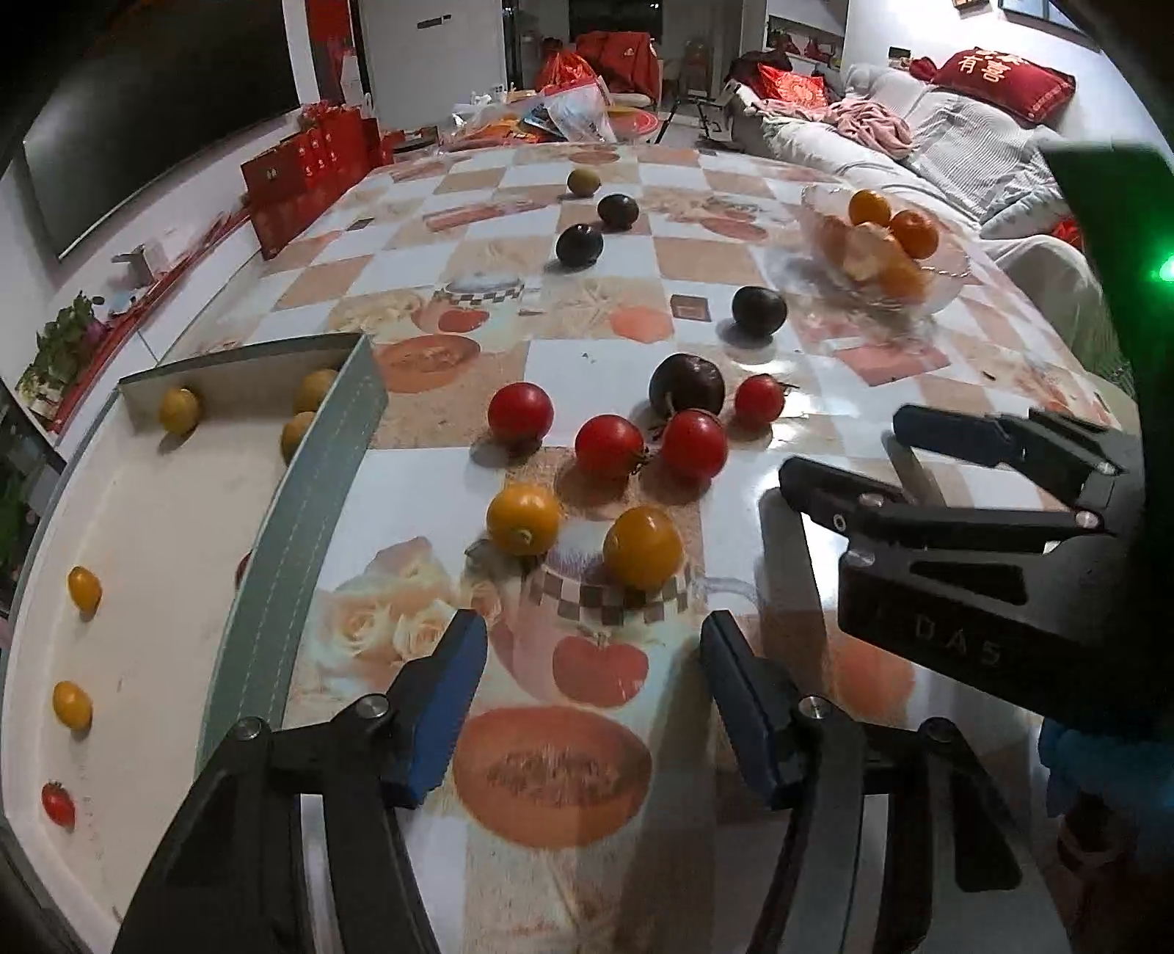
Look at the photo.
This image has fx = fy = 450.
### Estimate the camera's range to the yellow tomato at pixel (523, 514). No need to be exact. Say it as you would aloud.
twelve centimetres

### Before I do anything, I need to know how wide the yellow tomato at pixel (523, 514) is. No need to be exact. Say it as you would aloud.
two centimetres

